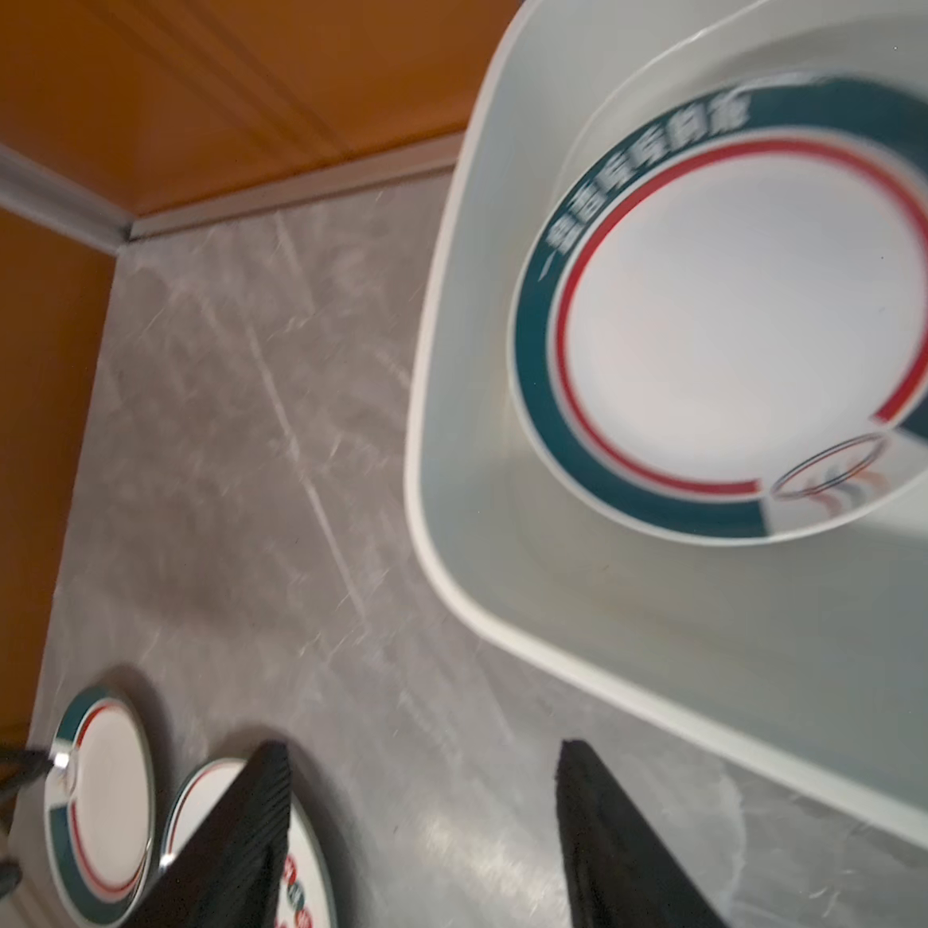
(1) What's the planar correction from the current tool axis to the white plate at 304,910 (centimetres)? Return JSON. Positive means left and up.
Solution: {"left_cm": 8.1, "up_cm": -35.2}
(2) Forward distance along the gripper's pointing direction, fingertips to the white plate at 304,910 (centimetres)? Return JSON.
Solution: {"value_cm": 14.7}
